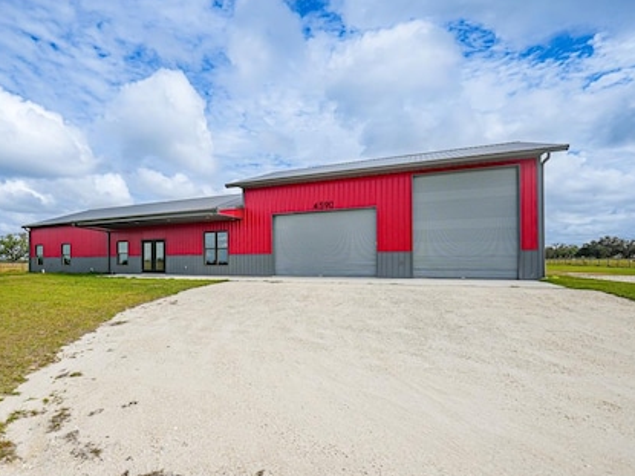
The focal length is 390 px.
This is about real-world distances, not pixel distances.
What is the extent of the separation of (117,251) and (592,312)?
86.1 feet

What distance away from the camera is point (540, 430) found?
3.80m

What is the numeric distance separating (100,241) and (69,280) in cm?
1080

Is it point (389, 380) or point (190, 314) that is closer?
point (389, 380)

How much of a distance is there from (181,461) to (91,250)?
97.4ft

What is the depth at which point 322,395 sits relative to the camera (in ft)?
14.2

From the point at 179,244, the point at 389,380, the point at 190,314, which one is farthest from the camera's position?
the point at 179,244

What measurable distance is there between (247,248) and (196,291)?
29.3ft

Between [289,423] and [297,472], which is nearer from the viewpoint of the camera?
[297,472]

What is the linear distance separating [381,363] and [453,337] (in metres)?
2.06

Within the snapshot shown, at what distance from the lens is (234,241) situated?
2214cm

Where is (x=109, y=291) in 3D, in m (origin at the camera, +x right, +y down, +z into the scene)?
(-7.58, 1.96, 13.01)

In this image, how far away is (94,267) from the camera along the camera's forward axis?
89.5ft

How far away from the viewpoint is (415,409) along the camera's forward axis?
4124 mm

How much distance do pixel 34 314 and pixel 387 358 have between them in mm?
8260

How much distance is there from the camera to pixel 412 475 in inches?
115

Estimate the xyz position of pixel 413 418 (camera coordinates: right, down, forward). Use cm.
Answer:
(90, 176, 390)

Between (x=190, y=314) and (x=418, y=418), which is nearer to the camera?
(x=418, y=418)

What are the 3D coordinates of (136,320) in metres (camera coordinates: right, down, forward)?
(-4.10, 1.88, 8.18)

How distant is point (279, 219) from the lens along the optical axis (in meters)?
21.2

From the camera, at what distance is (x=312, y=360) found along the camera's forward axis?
5632 millimetres

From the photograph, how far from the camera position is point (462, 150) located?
835 inches

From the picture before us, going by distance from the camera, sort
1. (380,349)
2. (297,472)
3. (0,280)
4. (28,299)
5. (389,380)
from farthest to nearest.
(0,280) > (28,299) > (380,349) > (389,380) > (297,472)
